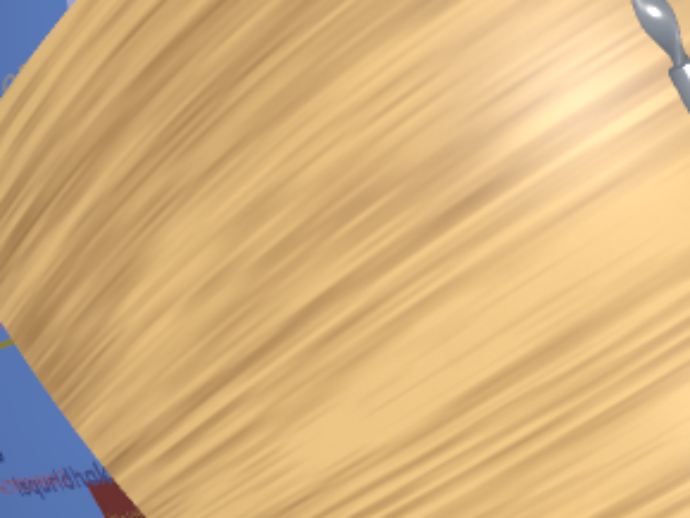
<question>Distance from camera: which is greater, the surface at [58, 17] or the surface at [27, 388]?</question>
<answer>The surface at [27, 388] is the farther one.</answer>
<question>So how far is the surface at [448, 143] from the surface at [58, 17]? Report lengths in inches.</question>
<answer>approx 6.5 inches</answer>
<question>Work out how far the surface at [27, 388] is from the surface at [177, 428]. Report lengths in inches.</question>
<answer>Roughly 3.5 inches in a straight line.</answer>
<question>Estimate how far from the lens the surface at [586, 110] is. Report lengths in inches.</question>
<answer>Its depth is about 6.9 inches.</answer>
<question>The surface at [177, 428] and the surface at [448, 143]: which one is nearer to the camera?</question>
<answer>The surface at [448, 143] is closer.</answer>
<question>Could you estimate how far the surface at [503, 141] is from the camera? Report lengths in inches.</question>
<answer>Roughly 7.3 inches.</answer>
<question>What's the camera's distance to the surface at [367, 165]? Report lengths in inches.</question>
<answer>It's about 7.9 inches away.</answer>
